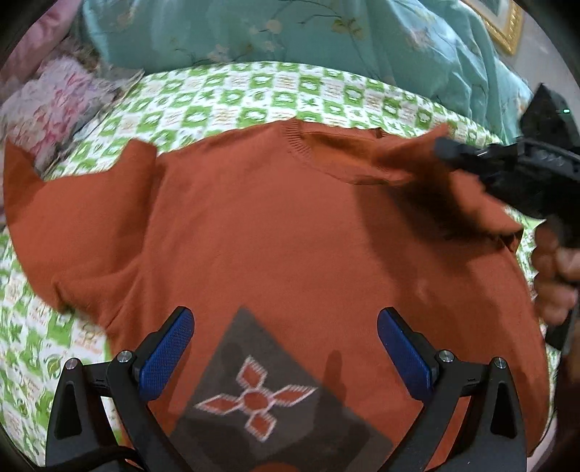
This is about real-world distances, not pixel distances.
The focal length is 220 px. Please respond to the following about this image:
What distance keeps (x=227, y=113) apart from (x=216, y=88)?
7.0cm

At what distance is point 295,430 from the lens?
0.354 ft

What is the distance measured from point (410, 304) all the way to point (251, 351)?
0.14m

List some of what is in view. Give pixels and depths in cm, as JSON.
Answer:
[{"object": "green-checked bed sheet", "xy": [254, 94], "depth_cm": 28.6}]

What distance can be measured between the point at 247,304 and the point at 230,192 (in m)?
0.11

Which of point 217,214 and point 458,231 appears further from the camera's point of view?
point 458,231

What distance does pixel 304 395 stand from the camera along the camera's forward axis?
0.404ft

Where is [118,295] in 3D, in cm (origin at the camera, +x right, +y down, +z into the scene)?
(-11.7, 3.6, 12.2)

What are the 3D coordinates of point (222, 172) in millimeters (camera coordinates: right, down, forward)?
(-65, -74, 219)

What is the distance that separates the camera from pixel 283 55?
0.30m

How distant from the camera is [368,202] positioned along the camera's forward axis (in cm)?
23.3

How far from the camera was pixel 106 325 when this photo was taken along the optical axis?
0.359 ft

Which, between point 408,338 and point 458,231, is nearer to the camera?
point 408,338

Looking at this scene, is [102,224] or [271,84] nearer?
[102,224]

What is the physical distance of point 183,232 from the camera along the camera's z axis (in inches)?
6.89

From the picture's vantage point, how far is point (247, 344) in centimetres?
13.8

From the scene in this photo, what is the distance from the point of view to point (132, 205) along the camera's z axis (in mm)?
158

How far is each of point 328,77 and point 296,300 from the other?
366mm
